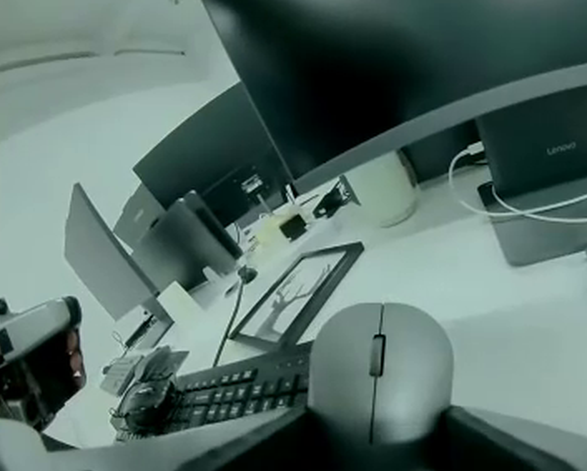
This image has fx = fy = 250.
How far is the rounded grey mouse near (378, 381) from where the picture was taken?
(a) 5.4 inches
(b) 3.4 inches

(b) 3.4 inches

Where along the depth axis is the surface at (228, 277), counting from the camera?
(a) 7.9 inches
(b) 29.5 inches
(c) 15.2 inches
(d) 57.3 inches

(b) 29.5 inches

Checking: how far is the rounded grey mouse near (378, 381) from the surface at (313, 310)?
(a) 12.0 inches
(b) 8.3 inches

(b) 8.3 inches

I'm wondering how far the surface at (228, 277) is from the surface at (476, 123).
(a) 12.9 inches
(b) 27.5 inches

(b) 27.5 inches

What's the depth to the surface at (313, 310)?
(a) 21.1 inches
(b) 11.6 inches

(b) 11.6 inches

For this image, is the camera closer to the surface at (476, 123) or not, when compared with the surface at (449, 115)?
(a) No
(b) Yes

(a) No

